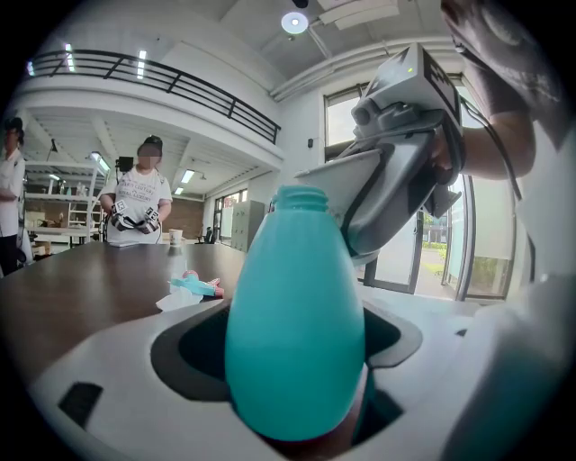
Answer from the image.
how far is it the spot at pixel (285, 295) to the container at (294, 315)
0.01 m
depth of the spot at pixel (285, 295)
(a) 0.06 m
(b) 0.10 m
a
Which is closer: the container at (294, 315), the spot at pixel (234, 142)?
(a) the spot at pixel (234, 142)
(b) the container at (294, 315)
b
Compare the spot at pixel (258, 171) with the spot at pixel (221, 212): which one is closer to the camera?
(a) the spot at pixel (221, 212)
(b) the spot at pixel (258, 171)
b
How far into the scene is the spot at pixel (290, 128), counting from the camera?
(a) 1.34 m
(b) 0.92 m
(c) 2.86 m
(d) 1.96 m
c
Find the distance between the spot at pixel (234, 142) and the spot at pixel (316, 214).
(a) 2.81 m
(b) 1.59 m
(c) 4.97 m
a
